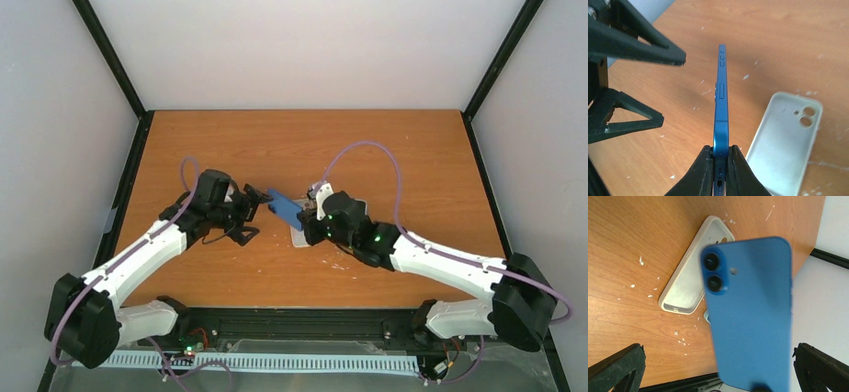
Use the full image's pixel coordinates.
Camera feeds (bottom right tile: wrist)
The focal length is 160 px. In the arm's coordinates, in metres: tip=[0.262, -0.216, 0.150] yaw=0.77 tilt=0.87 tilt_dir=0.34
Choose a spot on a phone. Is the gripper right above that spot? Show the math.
Phone: pixel (751, 310)
Where the gripper would land: (620, 265)
Gap right in the picture ~ 0.045 m
Gap up in the picture ~ -0.004 m
Picture right, in the arm's axes = (cos(yaw), sin(yaw)) = (cos(0.77), sin(0.77)) = (0.718, 0.696)
Picture up, in the arm's axes = (-sin(yaw), cos(yaw)) = (-0.696, 0.718)
Move = gap right * picture right + gap up * picture up = 0.045 * (0.718, 0.696) + (-0.004) * (-0.696, 0.718) = (0.035, 0.028) m
Target = tip + move = (0.262, -0.216) + (0.035, 0.028) = (0.297, -0.188) m
Length of the move = sqrt(0.035**2 + 0.028**2) = 0.045 m
Lined up (within 0.02 m)? 0.045 >= 0.02, so no
